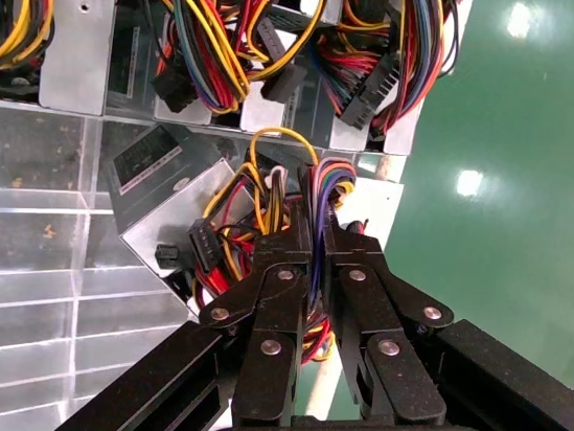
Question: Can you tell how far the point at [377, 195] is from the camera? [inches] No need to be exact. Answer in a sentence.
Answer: The point at [377, 195] appears at a camera distance of 14 inches.

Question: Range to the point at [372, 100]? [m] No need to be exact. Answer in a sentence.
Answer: The point at [372, 100] sits 0.29 meters from the camera.

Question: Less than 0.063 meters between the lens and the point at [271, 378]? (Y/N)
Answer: N

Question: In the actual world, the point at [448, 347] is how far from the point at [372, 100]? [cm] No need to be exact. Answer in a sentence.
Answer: The distance from the point at [448, 347] to the point at [372, 100] is 22 centimeters.

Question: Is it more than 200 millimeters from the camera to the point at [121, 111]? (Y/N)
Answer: Y

